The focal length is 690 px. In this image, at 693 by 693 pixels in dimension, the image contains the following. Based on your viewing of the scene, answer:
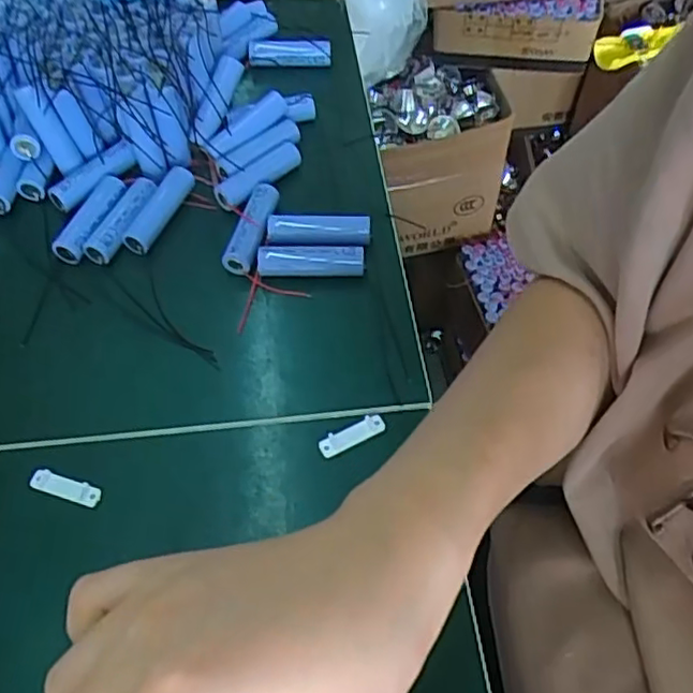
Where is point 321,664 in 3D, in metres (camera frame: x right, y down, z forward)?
(-0.007, 0.083, 0.182)

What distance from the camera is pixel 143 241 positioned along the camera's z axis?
1.427 ft

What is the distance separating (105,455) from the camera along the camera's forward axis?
14.30 inches

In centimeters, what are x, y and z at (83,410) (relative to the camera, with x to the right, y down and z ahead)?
(-14.3, 3.5, 37.5)

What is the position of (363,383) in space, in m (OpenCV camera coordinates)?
(0.009, 0.021, 0.386)

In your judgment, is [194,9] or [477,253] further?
[477,253]

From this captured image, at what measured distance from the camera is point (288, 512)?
35.1cm

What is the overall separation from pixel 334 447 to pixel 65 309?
187 millimetres

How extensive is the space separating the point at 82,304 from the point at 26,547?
0.148 metres

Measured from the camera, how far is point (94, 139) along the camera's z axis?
0.465 metres

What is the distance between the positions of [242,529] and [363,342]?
0.126 meters

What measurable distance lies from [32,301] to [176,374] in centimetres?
11.0

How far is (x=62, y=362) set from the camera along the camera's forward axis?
39.2cm

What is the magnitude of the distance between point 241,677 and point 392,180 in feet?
2.656

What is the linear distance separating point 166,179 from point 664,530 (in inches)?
13.95

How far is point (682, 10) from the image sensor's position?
1.047m

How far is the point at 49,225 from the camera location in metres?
0.455

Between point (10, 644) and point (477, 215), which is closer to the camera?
point (10, 644)

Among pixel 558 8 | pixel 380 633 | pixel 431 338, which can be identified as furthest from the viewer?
pixel 431 338

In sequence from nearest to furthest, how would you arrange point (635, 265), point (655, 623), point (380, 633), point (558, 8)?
point (380, 633), point (635, 265), point (655, 623), point (558, 8)

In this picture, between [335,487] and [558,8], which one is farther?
[558,8]

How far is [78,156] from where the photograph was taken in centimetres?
47.0

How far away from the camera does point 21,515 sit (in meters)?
0.347
